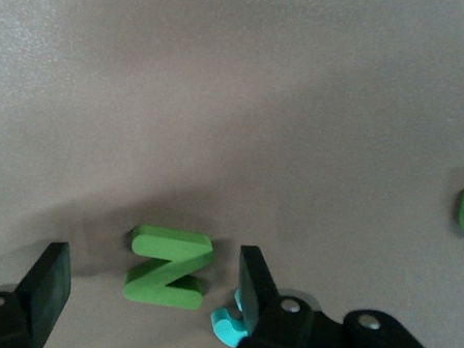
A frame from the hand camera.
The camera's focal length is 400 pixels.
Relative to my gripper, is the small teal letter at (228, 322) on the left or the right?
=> right
